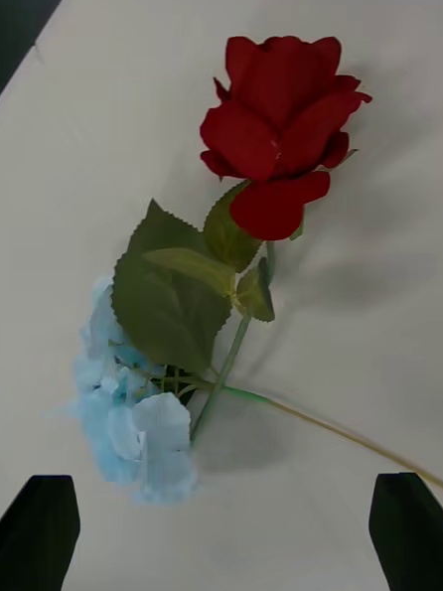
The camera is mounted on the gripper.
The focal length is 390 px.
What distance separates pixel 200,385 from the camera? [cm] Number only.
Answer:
29.2
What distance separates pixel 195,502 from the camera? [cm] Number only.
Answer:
34.8
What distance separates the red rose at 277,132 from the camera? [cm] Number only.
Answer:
17.4
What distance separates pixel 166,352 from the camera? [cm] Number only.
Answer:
26.2
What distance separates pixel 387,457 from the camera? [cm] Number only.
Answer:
26.0
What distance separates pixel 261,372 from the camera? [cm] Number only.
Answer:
28.4
